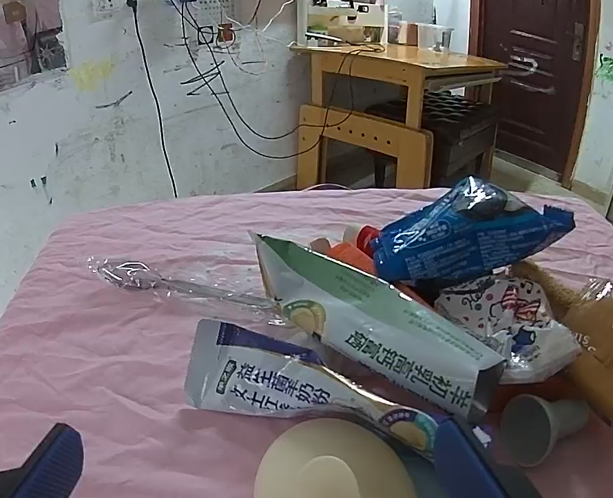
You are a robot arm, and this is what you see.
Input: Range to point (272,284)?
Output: about 21.2 cm
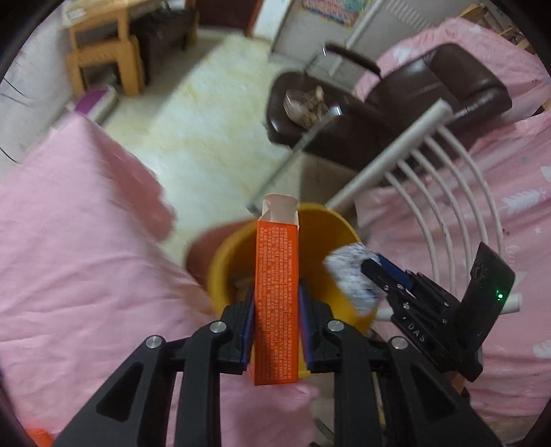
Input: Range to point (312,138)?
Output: about 57.9 cm
